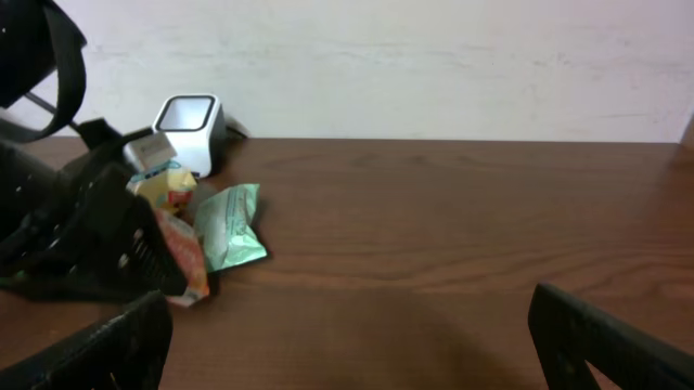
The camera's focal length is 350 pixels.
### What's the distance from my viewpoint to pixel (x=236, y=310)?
29.8 centimetres

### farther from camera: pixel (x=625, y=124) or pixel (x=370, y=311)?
pixel (x=625, y=124)

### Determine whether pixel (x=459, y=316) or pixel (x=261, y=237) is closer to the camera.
pixel (x=459, y=316)

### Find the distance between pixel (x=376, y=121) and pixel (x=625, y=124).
40.8 centimetres

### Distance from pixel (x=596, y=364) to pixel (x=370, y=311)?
23.7 centimetres

